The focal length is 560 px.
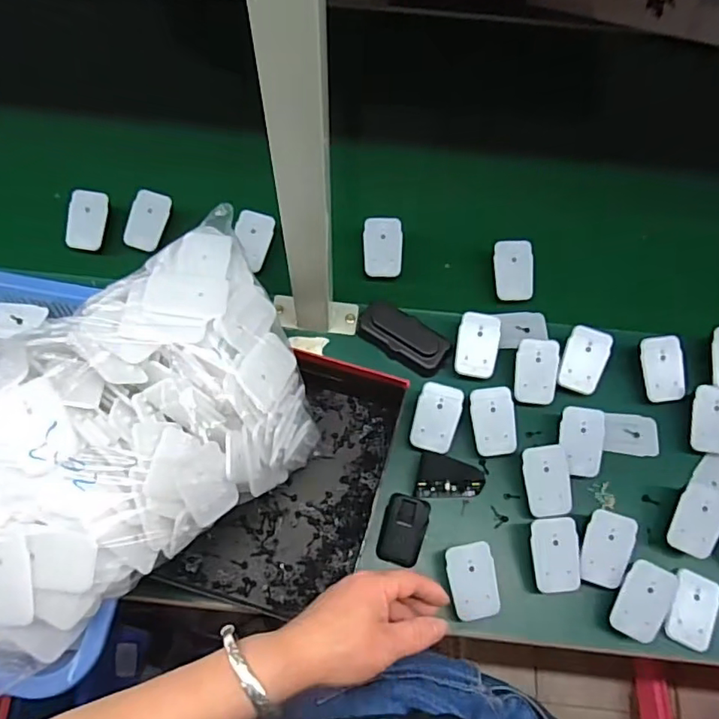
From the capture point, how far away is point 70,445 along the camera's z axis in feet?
1.318

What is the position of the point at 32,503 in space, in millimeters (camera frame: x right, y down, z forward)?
(-236, 104, 391)

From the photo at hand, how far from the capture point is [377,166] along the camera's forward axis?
111.7 cm

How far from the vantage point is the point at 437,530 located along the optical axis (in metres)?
0.567

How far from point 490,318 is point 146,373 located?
0.361m

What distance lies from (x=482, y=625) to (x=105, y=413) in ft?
1.366

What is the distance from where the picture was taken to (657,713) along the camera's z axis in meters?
0.992

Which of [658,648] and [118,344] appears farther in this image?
[658,648]

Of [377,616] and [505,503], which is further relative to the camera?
[505,503]

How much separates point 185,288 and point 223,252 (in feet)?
0.174

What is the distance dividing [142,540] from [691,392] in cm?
56.8

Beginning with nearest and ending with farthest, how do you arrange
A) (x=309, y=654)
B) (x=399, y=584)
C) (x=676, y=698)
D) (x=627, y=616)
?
(x=309, y=654) < (x=399, y=584) < (x=627, y=616) < (x=676, y=698)

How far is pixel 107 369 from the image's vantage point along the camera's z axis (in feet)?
1.441

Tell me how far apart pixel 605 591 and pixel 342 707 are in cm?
28.8

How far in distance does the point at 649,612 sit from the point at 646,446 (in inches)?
6.83

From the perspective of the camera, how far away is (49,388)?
415 millimetres

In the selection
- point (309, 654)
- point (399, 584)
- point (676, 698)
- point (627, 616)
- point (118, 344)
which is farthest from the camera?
point (676, 698)

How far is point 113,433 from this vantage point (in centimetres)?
44.0

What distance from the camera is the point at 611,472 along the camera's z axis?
0.596 meters

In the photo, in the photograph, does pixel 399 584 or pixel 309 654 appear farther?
pixel 399 584

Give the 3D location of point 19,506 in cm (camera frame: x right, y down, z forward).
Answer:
(-24.4, 10.6, 39.0)

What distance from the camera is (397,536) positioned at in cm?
54.2

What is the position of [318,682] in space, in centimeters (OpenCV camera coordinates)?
(-2.5, 19.5, 32.4)
